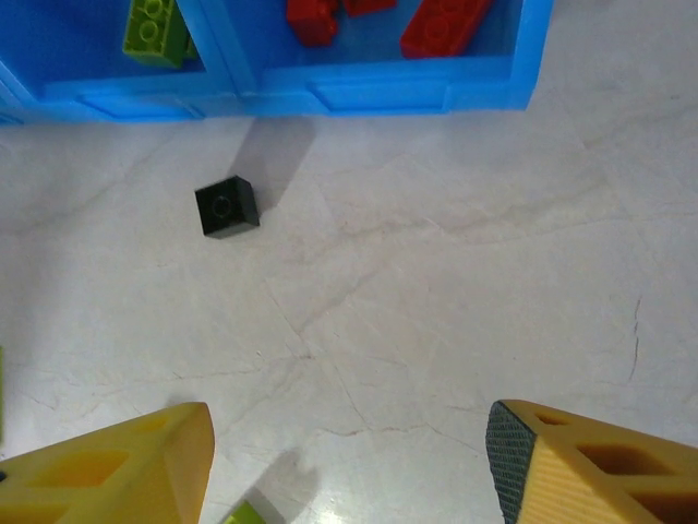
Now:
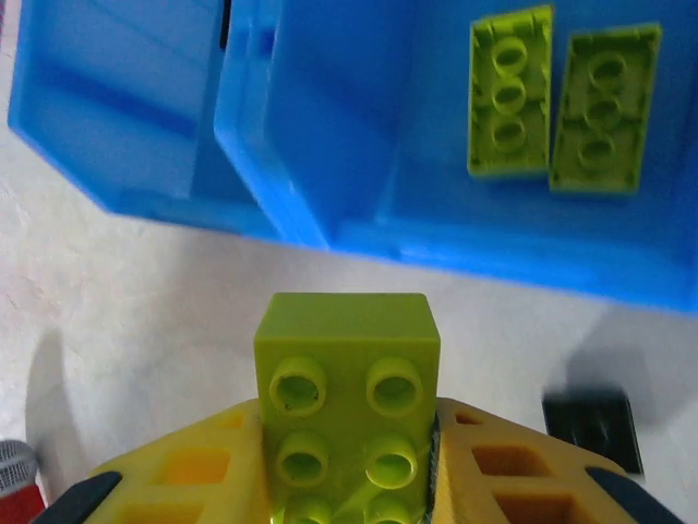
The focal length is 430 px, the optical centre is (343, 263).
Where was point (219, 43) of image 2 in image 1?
out of view
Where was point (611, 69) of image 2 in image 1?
out of view
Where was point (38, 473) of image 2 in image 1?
out of view
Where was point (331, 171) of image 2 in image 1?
[34, 46]
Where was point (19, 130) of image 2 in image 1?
out of view
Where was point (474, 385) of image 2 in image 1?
[176, 207]
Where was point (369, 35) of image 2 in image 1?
out of view
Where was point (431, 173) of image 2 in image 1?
[138, 67]
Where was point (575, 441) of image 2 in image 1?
[214, 210]
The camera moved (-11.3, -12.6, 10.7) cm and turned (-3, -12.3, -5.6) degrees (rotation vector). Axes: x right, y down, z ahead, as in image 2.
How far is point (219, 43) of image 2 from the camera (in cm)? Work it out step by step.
Match in image 1: out of view, so can't triangulate
Depth ≈ 29.6 cm
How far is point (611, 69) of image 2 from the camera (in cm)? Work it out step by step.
Match in image 1: out of view, so can't triangulate
Depth ≈ 17.2 cm
